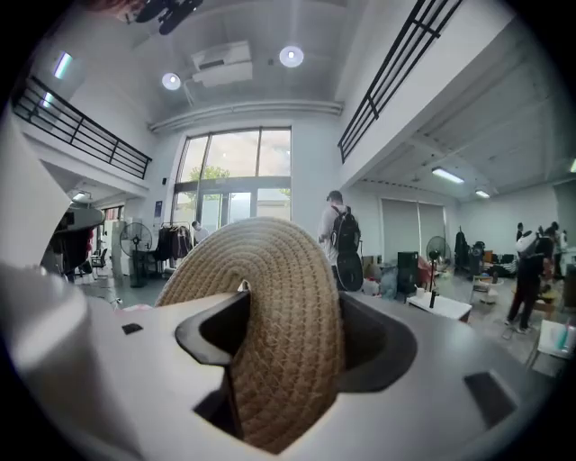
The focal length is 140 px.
Seen from the camera, the surface at 376,286 lies at a depth of 2.04 m.
With the surface at 391,284 set to zero depth, the surface at 215,111 sits at 0.38 m.
The real-world distance between the surface at 391,284 and the surface at 181,253 is approximately 4.84 m.
The surface at 201,142 and the surface at 206,227 sit about 2.76 m from each other.
